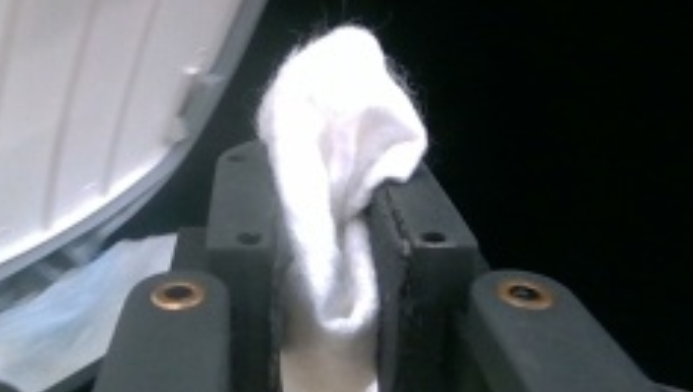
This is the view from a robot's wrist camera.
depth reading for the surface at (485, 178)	1170 millimetres
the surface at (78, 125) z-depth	208 millimetres
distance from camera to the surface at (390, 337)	86 millimetres
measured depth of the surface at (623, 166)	1097 millimetres
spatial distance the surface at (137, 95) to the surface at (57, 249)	65 millimetres
